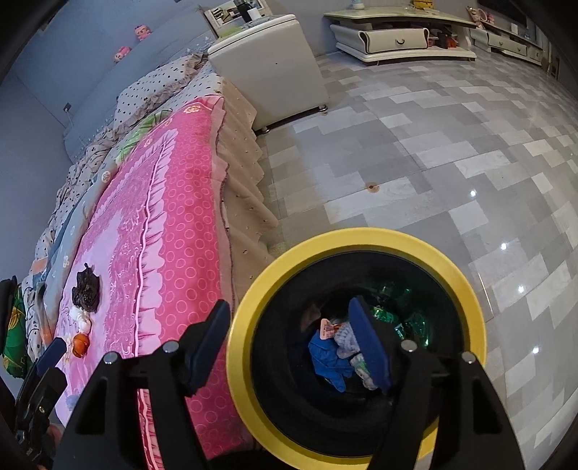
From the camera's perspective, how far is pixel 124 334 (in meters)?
0.225

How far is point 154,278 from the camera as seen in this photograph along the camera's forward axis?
0.257m

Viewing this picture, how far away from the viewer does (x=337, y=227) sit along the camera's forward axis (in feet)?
2.507

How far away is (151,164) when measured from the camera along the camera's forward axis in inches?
15.97

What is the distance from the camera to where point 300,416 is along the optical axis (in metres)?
0.223

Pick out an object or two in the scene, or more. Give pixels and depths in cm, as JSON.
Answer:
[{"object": "yellow-rimmed bin", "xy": [253, 307], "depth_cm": 23.8}]

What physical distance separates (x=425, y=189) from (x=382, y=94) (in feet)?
2.472

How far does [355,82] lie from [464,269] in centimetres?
133.1

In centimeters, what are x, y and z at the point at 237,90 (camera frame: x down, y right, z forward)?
(-76.8, -25.0, 87.3)

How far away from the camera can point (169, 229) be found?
29.0cm

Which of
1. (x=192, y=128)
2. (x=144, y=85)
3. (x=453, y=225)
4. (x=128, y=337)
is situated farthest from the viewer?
(x=144, y=85)

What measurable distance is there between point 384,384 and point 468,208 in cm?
84.4

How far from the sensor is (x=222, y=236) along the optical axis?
33.9 cm

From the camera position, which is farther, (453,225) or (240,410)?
(453,225)

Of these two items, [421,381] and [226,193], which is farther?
[226,193]

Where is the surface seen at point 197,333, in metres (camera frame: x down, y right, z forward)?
(0.038, -0.040, 0.086)

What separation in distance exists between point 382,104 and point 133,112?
1.635 metres

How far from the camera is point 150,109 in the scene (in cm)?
109.5
